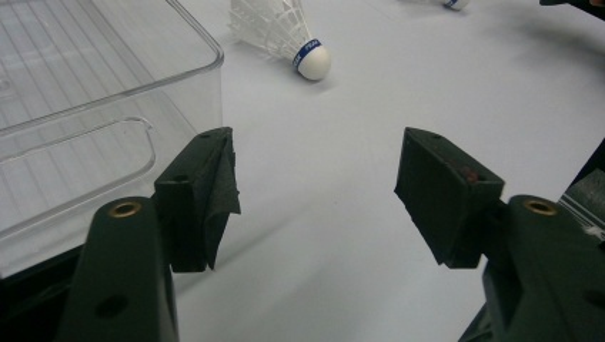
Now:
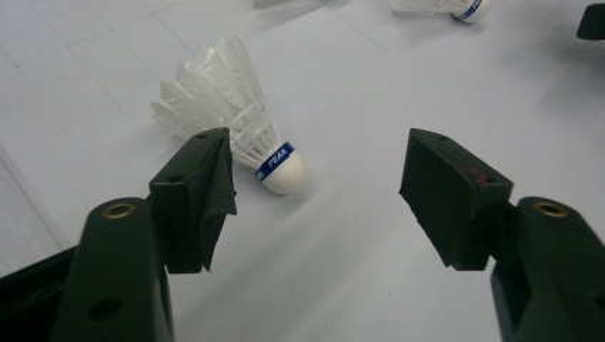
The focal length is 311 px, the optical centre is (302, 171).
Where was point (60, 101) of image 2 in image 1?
[154, 19]
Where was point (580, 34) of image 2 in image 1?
[542, 3]
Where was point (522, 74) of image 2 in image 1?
[500, 43]
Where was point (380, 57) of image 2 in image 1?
[386, 21]
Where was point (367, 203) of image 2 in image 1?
[374, 97]
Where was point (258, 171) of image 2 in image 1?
[296, 57]
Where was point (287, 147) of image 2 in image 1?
[316, 41]
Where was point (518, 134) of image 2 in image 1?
[496, 75]
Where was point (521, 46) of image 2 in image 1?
[500, 27]
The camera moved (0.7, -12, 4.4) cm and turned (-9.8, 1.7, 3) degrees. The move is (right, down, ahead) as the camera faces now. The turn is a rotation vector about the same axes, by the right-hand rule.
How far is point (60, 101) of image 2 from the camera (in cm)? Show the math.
Same point in image 1: (154, 19)
Lens distortion: small
Corrected for the turn = (154, 19) rotated by (9.8, -1.7, -3) degrees = (116, -47)
Shift in y = -47 − 101 = -148 px
Pixels from centre = -47 − 171 = -218 px
Depth = (focal length × move down − pixels from centre × move ahead) / shift = (311 × (-12) − (-218) × 4.4) / (-148) = (-3732 − (-959.2)) / (-148) = -2772.8 / (-148) = 18.7 cm
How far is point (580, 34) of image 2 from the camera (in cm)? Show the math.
Same point in image 1: (542, 3)
Lens distortion: small
Corrected for the turn = (542, 3) rotated by (9.8, -1.7, -3) degrees = (544, -82)
Shift in y = -82 − 34 = -116 px
Pixels from centre = -82 − 171 = -253 px
Depth = (focal length × move down − pixels from centre × move ahead) / shift = (311 × (-12) − (-253) × 4.4) / (-116) = (-3732 − (-1113.2)) / (-116) = -2618.8 / (-116) = 22.6 cm
